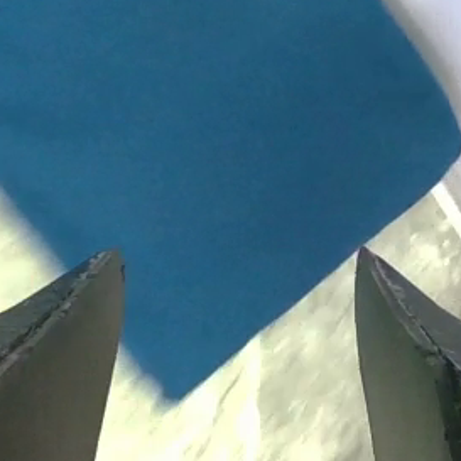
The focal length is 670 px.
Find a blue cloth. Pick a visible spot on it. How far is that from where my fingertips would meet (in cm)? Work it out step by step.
Where the fingertips would meet: pixel (236, 270), depth ≈ 14.9 cm
Blue cloth: pixel (191, 93), depth ≈ 30.9 cm
Ahead = object depth - fingertip depth = 30.9 - 14.9 = 16.0 cm
Right of the fingertips ≈ -2.7 cm
Down from the fingertips ≈ -6.2 cm
Straight-line distance = √(ahead² + right² + down²) = √(16.0² + (-2.7)² + (-6.2)²) = 17.4 cm
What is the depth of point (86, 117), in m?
0.294
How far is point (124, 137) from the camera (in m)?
0.298
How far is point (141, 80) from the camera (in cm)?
30.3
